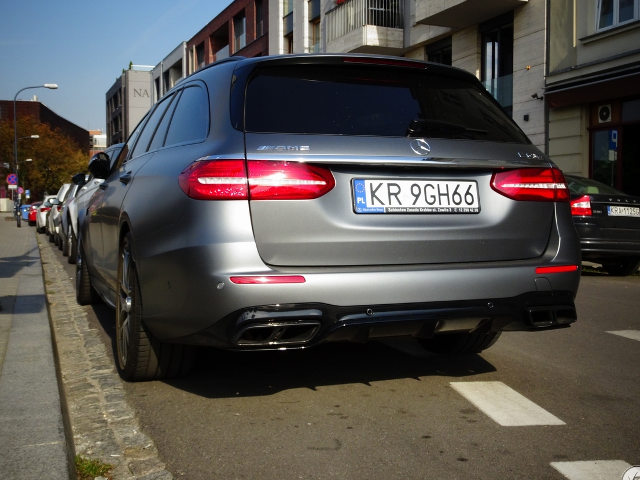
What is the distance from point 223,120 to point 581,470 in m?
2.22

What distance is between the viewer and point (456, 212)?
369 centimetres

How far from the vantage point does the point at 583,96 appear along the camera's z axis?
17.9 metres

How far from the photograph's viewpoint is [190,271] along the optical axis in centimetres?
351

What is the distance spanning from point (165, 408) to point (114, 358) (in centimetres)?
127

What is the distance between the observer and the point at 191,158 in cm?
373

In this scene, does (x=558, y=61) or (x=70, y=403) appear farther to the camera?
(x=558, y=61)

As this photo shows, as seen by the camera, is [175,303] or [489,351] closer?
[175,303]

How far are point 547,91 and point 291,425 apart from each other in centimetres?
1725

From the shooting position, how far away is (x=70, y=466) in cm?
306

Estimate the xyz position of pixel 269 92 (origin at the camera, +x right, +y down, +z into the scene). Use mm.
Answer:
(-247, -721, 3763)

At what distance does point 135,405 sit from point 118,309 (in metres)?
0.94

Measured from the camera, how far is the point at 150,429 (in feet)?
11.7

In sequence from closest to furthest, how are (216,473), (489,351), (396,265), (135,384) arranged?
(216,473), (396,265), (135,384), (489,351)

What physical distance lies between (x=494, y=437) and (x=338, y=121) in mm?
1616

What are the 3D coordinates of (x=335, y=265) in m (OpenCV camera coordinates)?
(0.07, 0.11, 3.49)

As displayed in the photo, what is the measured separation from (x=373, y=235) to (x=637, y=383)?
1.98 m

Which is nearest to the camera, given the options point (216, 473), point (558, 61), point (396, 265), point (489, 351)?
point (216, 473)

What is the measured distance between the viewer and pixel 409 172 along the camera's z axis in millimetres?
3608

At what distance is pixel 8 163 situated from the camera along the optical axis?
231ft

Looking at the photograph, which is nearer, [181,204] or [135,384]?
[181,204]

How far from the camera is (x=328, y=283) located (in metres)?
3.44

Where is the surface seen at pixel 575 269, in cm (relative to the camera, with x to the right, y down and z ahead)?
(130, 15, 392)
